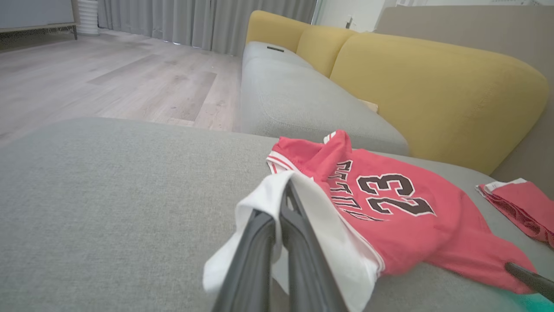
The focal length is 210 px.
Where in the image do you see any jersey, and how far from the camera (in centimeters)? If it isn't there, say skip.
403,208, 26.7 cm
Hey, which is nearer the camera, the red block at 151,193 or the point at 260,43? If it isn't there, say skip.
skip
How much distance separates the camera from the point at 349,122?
69.1 cm.
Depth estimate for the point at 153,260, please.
17.0 cm.
